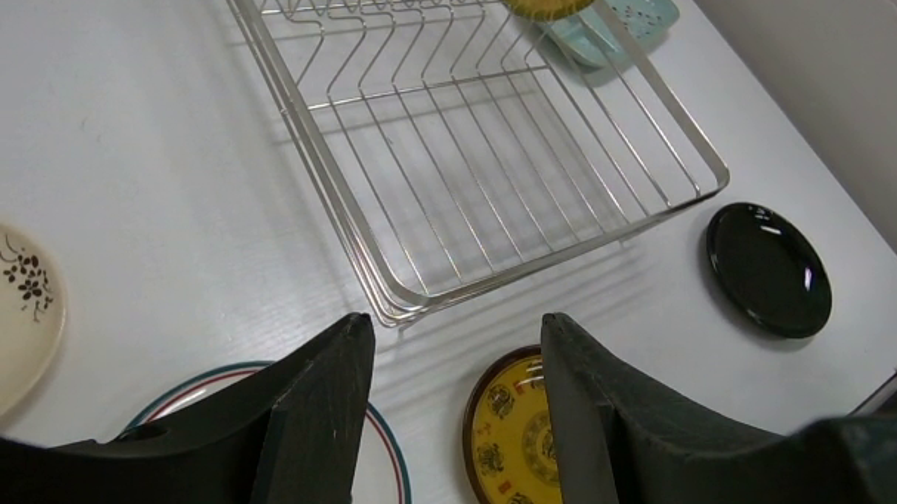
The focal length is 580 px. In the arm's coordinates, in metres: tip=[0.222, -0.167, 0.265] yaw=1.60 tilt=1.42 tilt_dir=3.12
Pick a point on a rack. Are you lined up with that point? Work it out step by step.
Rack: pixel (470, 160)
Going straight down, the gripper lands at: (335, 484)
Offset right in the image ≈ 0.087 m
Offset up in the image ≈ 0.283 m
Image right, in the arm's axes = (cos(yaw), sin(yaw)) = (cos(1.60), sin(1.60)) = (-0.029, 1.000)
Image up, in the arm's axes = (-sin(yaw), cos(yaw)) = (-1.000, -0.029)
Move = offset right × image right + offset up × image up = 0.087 × (-0.029, 1.000) + 0.283 × (-1.000, -0.029) = (-0.286, 0.079) m
Target = tip + move = (0.222, -0.167) + (-0.286, 0.079) = (-0.064, -0.088) m
Length of the move = √((-0.286)² + 0.079²) = 0.297 m
Lined up (within 0.02 m)? 0.297 ≥ 0.02, so no
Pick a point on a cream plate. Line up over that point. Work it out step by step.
Cream plate: pixel (31, 283)
Going straight down, the gripper lands at: (335, 484)
Offset right in the image ≈ -0.199 m
Offset up in the image ≈ 0.106 m
Image right, in the arm's axes = (cos(yaw), sin(yaw)) = (cos(1.60), sin(1.60)) = (-0.029, 1.000)
Image up, in the arm's axes = (-sin(yaw), cos(yaw)) = (-1.000, -0.029)
Move = offset right × image right + offset up × image up = -0.199 × (-0.029, 1.000) + 0.106 × (-1.000, -0.029) = (-0.100, -0.202) m
Target = tip + move = (0.222, -0.167) + (-0.100, -0.202) = (0.122, -0.369) m
Length of the move = √((-0.100)² + (-0.202)²) = 0.225 m
Lined up before the move (within 0.02 m)? 0.225 ≥ 0.02, so no
